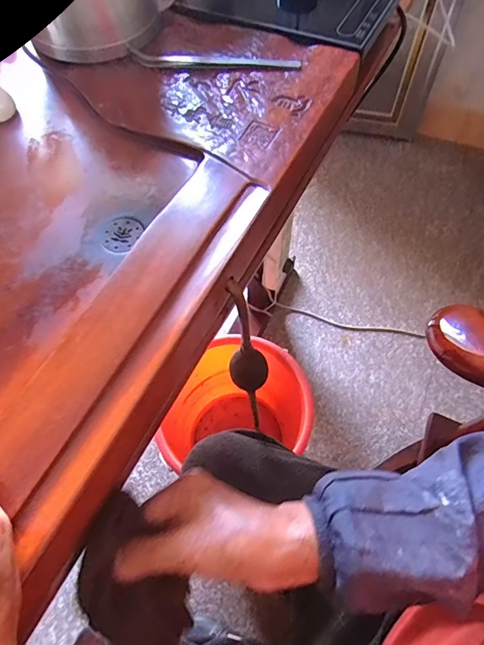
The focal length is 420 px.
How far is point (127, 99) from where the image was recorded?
416 millimetres

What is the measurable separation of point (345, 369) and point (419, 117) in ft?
3.336

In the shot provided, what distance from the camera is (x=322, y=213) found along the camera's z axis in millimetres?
1398

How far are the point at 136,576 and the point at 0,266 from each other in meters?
0.249

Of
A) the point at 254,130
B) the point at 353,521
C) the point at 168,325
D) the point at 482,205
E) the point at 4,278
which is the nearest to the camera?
the point at 353,521

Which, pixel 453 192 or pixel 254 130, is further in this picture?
pixel 453 192

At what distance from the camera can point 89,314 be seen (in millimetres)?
296

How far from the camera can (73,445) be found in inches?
10.12

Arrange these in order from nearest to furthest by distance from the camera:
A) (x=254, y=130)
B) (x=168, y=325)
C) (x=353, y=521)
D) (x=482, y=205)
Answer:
(x=353, y=521) < (x=168, y=325) < (x=254, y=130) < (x=482, y=205)

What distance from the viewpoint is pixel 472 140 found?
1.525 meters

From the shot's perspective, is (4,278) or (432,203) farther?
(432,203)

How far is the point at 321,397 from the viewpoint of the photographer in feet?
3.517

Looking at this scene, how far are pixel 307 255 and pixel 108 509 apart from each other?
1.109 m

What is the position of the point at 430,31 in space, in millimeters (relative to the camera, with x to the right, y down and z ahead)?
(563, -872, 1259)

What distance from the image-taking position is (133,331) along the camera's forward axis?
289 mm

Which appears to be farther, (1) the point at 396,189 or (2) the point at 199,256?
(1) the point at 396,189

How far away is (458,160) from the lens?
1.504m

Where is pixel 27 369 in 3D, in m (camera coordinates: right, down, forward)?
(-0.144, 0.032, 0.282)

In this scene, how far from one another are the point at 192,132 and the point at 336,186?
1163 millimetres

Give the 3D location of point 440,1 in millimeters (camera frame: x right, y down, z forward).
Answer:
(570, -921, 1207)

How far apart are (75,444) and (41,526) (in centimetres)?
4.6

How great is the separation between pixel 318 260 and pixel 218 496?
3.528 feet

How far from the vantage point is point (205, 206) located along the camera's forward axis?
0.337 m
